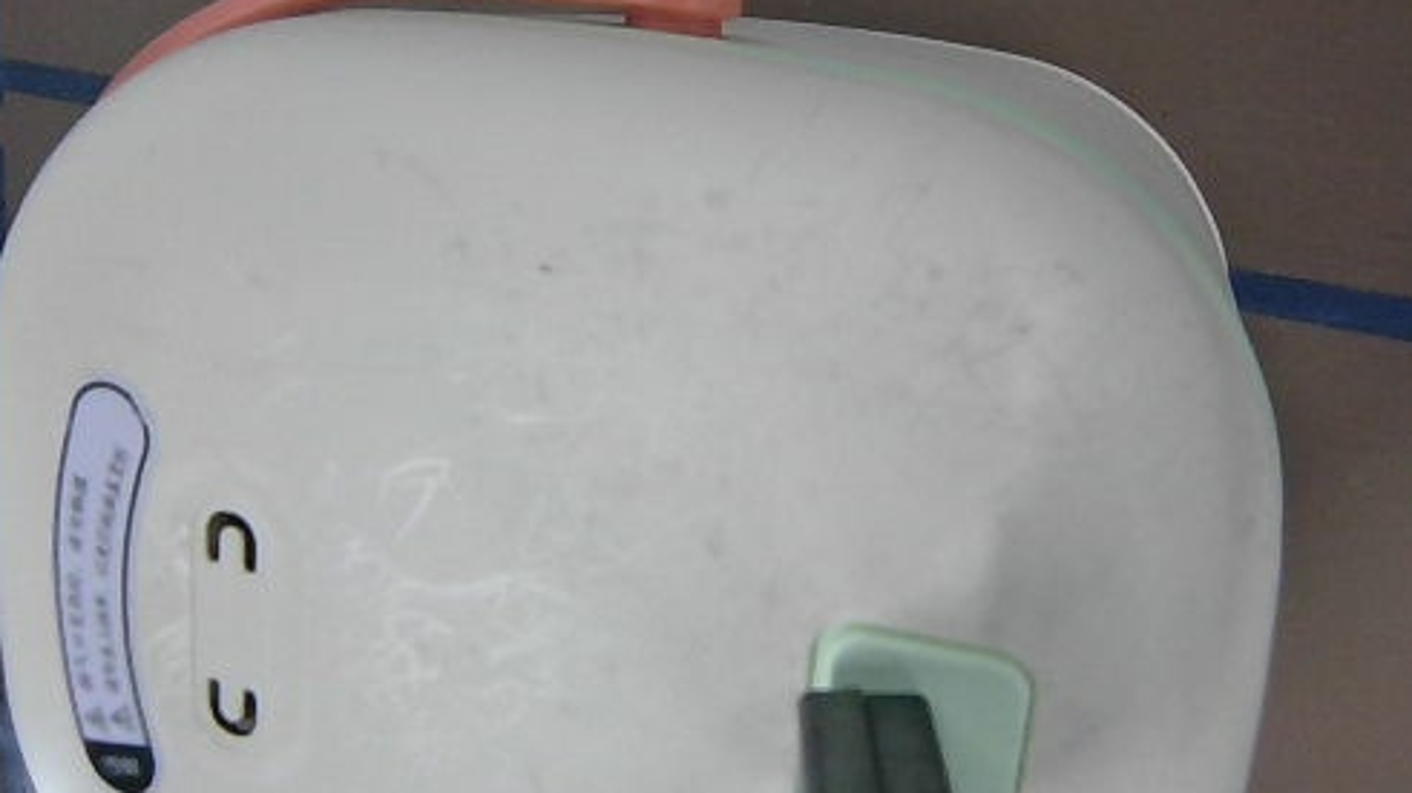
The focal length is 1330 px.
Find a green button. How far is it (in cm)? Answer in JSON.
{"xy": [982, 713], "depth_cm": 15.1}
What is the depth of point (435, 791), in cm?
17.5
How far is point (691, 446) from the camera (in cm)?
15.4
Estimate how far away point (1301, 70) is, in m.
0.29
